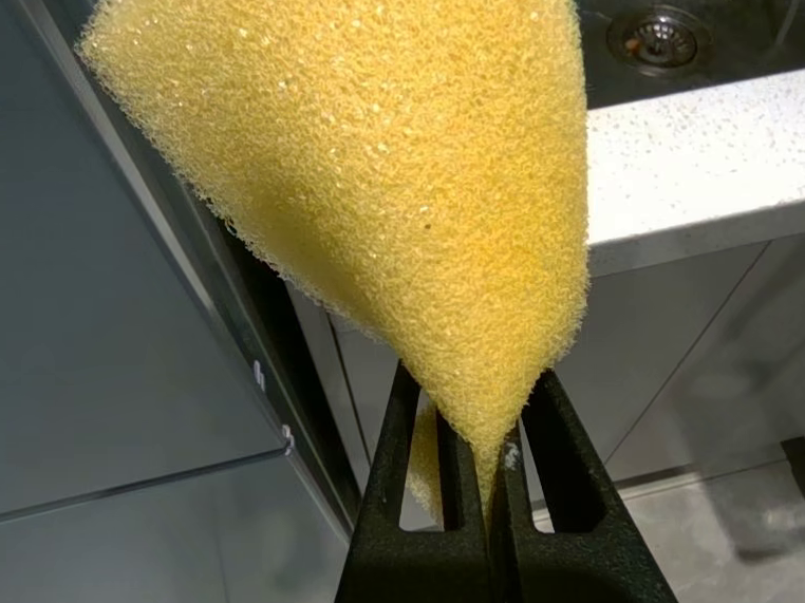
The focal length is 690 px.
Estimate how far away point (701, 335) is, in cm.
57.4
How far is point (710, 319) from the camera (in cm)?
55.0
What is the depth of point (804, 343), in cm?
65.6
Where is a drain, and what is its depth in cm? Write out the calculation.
Pixel: (658, 37)
Endpoints: (615, 56), (706, 28)
Apparent span = √((706 − 615)² + (56 − 28)²) = 95 px
Real span ≈ 11.2 cm
Distance = focal length × real span / apparent span = 690 × 11.2 / 95 = 81.3 cm
